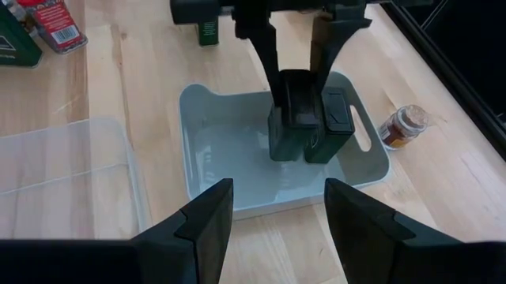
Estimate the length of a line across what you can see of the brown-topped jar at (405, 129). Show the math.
Physical size ≈ 3.8 cm
Edges: (393, 114), (413, 138)
Apparent size = √((413 - 393)² + (138 - 114)²) = 31 px
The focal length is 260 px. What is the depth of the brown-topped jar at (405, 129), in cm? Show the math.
Depth = focal length × physical size / apparent size = 260 × 3.8 / 31 = 31.9 cm
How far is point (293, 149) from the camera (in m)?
0.26
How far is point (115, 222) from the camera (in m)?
0.27
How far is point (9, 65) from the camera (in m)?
0.34
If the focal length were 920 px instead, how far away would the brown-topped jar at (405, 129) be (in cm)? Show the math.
Depth = focal length × physical size / apparent size = 920 × 3.8 / 31 = 112.8 cm
